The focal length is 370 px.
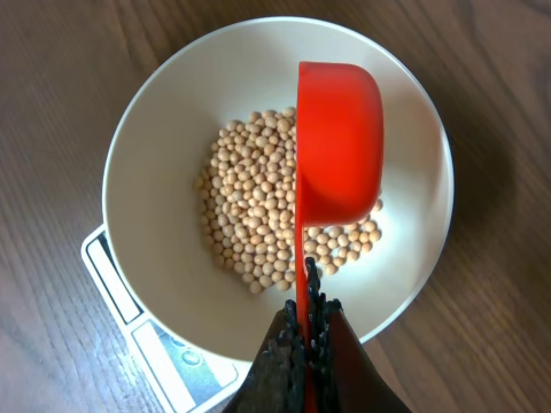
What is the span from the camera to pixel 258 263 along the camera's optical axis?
226 mm

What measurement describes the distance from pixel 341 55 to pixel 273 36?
1.41 inches

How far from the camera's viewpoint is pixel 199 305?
0.200 meters

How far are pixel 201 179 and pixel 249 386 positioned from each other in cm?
18.2

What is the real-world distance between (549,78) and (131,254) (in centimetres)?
29.4

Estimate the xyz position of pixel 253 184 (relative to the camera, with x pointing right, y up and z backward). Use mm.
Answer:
(-13, 14, -230)

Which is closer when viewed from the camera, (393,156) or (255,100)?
(393,156)

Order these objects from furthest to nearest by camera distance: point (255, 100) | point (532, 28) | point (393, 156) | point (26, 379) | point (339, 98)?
point (26, 379) > point (532, 28) > point (255, 100) > point (393, 156) > point (339, 98)

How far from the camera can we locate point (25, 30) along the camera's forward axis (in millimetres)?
343

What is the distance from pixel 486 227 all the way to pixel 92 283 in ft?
0.958

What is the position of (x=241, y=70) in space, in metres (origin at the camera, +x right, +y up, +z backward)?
(-0.018, 0.075, -0.206)

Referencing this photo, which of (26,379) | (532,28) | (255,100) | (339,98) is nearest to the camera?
(339,98)

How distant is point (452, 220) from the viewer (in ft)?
0.815

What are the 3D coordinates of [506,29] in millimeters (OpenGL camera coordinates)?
(169, 130, -259)

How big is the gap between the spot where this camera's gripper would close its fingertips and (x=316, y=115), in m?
0.062

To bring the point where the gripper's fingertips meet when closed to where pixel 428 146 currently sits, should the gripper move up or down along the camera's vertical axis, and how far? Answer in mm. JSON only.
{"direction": "up", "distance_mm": 62}

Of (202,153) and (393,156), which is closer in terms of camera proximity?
(393,156)

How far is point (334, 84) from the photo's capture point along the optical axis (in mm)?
111

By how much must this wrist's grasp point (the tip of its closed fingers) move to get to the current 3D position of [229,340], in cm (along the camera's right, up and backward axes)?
(-2.8, -3.0, -8.6)

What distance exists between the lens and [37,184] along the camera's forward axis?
31.8 cm

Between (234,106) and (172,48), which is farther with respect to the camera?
(172,48)

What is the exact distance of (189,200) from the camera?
0.766 ft

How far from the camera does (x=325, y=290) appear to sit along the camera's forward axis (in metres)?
0.217

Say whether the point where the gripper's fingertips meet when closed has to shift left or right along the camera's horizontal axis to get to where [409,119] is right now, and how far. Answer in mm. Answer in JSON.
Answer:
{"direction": "right", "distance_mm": 59}

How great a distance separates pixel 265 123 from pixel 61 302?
214 mm

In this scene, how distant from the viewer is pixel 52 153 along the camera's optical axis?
319 millimetres

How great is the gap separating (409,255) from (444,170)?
0.146 ft
